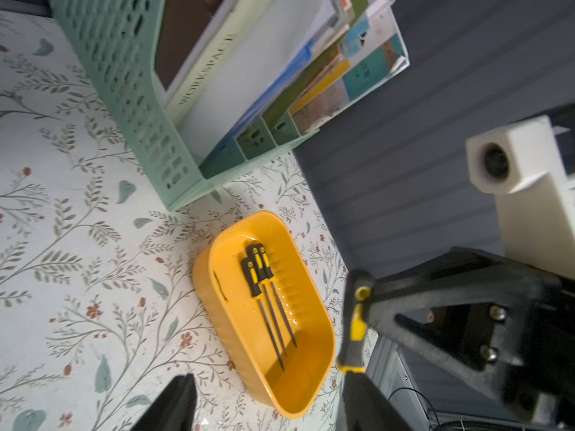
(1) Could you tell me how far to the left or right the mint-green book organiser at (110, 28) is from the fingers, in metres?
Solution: left 0.159
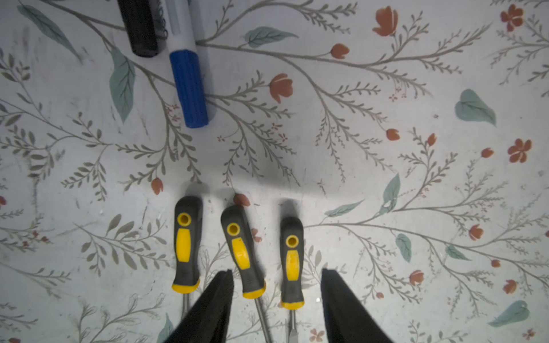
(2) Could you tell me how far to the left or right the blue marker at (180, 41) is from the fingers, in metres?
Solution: left 0.050
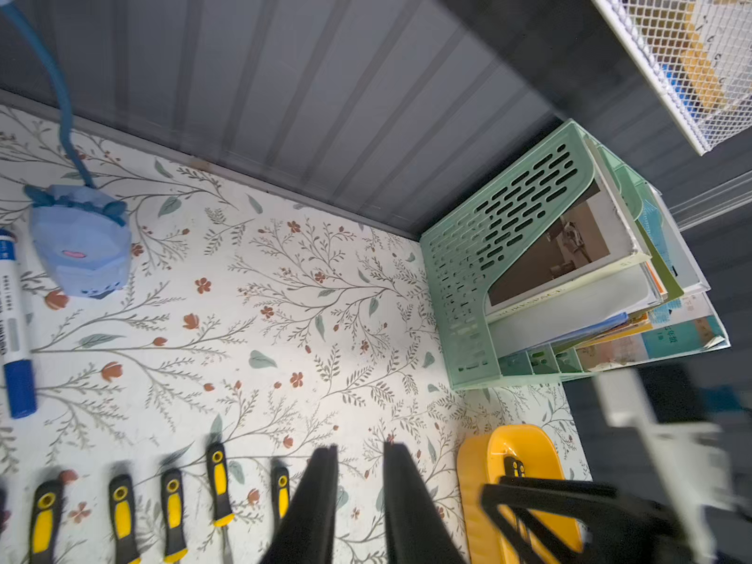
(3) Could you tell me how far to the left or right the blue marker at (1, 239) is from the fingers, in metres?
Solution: left 0.283
